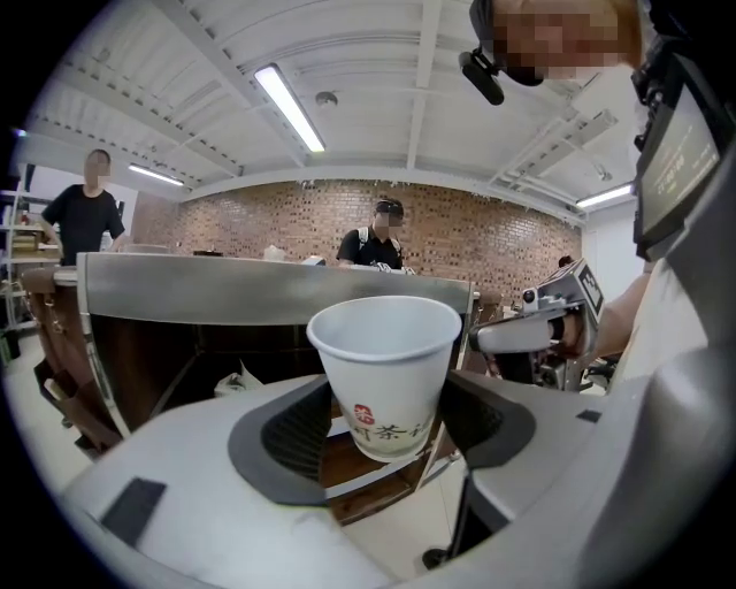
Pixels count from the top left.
| the spot at pixel (527, 242) camera depth | 2.2 meters. |
| the spot at pixel (321, 159) depth (from camera) | 2.2 meters. |
| the spot at pixel (480, 223) depth value | 2.2 meters. |
| distance camera to the spot at pixel (411, 157) | 2.0 meters. |
